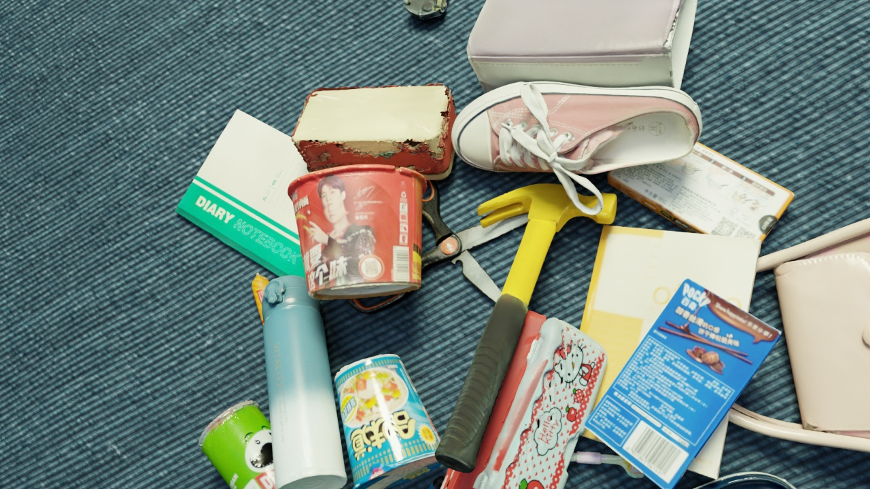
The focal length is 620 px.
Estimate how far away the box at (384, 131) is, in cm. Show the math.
Opposite edges: (291, 136), (452, 145)
Real span across the view: about 17.3 cm
Span in the image = sqrt((452 - 291)^2 + (145 - 136)^2) = 161 px
Depth = focal length * real span / span in the image = 620 * 17.3 / 161 = 66.6 cm
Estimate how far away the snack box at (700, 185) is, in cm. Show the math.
Opposite edges: (625, 168), (763, 241)
Real span across the view: about 15.1 cm
Span in the image = sqrt((763 - 625)^2 + (241 - 168)^2) = 156 px
Depth = focal length * real span / span in the image = 620 * 15.1 / 156 = 60.0 cm
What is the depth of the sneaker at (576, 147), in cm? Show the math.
Opposite edges: (451, 129), (697, 140)
Real span across the view: about 22.9 cm
Span in the image = sqrt((697 - 451)^2 + (140 - 129)^2) = 246 px
Depth = focal length * real span / span in the image = 620 * 22.9 / 246 = 57.7 cm
